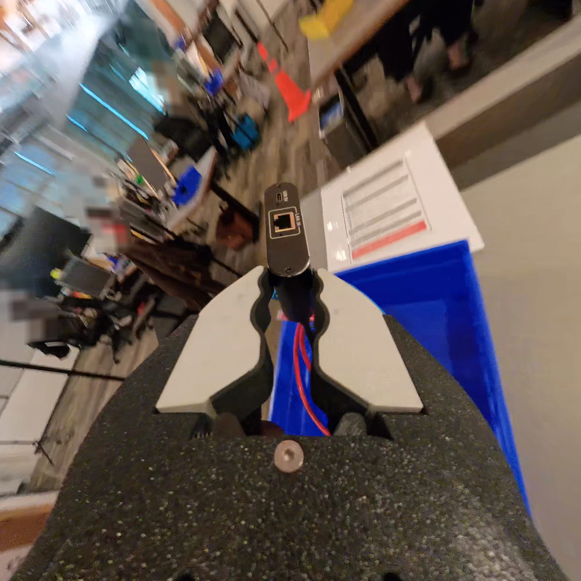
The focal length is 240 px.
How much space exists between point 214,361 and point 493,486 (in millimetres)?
71

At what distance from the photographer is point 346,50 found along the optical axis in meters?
1.15

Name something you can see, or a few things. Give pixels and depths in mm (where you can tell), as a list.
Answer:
- red cord [298, 371]
- white laminated sheet [389, 214]: 406 mm
- blue bin [434, 314]: 303 mm
- black switch [287, 231]: 134 mm
- orange cone [289, 91]: 2788 mm

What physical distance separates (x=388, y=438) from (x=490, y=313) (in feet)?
0.95

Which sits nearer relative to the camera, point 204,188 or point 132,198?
point 204,188

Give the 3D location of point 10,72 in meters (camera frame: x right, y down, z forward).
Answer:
(-4.540, -3.539, 3.951)

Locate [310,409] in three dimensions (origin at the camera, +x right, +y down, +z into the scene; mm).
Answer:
(24, 145, 298)

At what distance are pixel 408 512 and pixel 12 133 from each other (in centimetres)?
777.8

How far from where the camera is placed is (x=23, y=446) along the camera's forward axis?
4.28 metres

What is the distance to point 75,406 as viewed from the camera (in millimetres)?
4148

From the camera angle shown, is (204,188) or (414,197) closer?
(414,197)

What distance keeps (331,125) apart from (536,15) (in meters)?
1.21

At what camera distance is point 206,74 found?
335.7cm

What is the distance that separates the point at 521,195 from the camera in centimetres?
29.2

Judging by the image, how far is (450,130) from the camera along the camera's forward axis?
1.283 feet

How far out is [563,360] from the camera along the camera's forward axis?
220 millimetres

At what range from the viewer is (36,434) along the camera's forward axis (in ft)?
14.50
